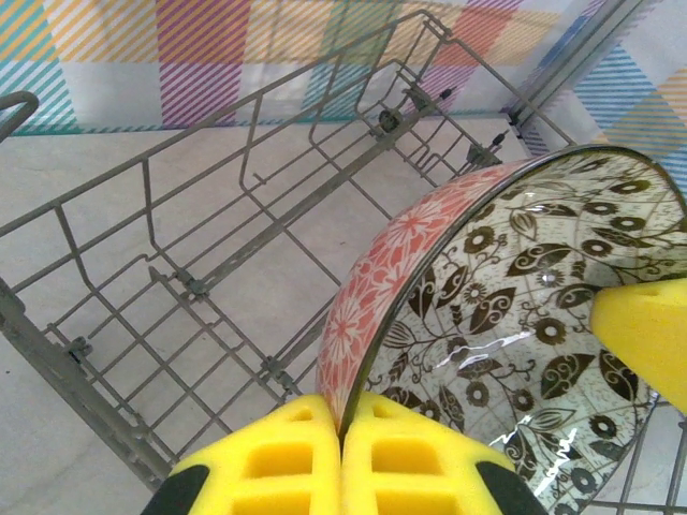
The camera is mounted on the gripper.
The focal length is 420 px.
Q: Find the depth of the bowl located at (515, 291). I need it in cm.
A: Approximately 14.6 centimeters
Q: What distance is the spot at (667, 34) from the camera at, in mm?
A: Approximately 556 millimeters
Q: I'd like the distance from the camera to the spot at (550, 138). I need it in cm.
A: Approximately 72.8 centimeters
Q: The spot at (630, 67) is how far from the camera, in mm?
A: Approximately 600 millimeters
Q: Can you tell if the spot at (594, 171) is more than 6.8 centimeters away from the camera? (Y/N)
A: Y
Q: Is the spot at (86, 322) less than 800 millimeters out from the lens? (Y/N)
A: Y
